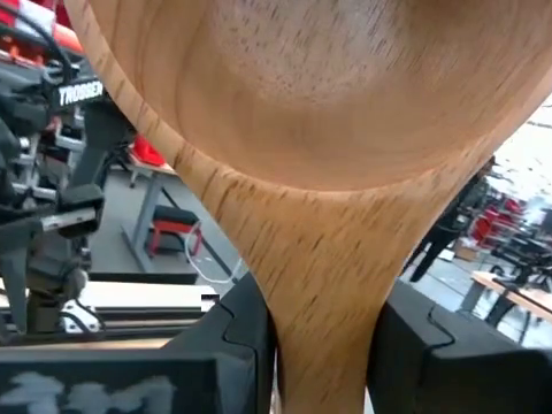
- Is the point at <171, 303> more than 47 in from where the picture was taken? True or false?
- False
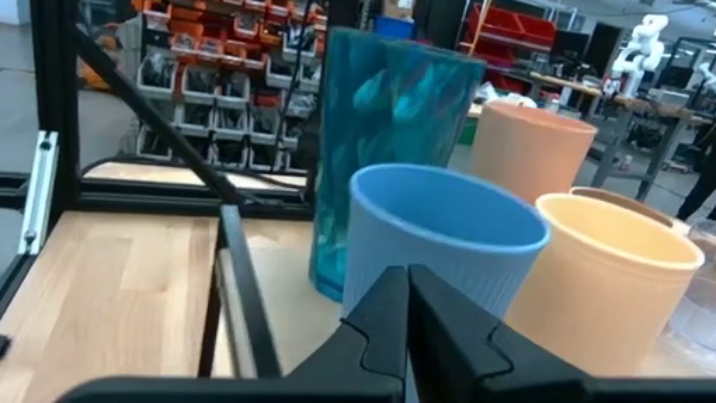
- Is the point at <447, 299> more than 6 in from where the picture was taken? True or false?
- False
